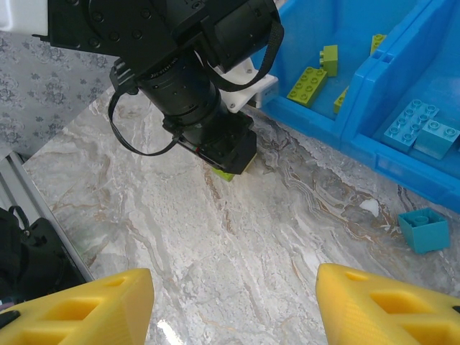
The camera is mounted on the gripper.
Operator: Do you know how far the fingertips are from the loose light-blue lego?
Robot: 253 millimeters away.
